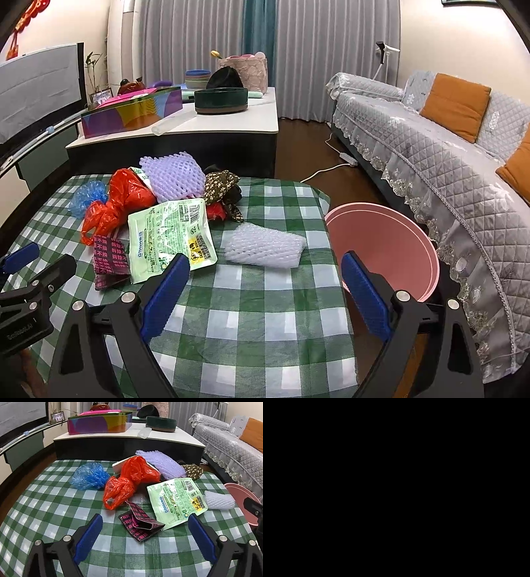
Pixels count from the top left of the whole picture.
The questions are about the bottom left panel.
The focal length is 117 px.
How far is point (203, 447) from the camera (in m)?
0.364
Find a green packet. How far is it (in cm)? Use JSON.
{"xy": [176, 499], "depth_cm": 23.2}
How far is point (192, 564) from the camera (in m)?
0.149
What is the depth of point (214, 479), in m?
0.381
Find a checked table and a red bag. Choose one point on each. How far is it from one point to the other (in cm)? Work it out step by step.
Checked table: pixel (51, 503), depth ≈ 21.8 cm
Red bag: pixel (130, 480), depth ≈ 25.4 cm
Gap in the image plane ≈ 21.3 cm
Depth gap = 25.4 − 21.8 = 3.6 cm
Total distance = √(gap in the image plane² + depth gap²) = √(21.3² + 3.6²) = 21.6 cm
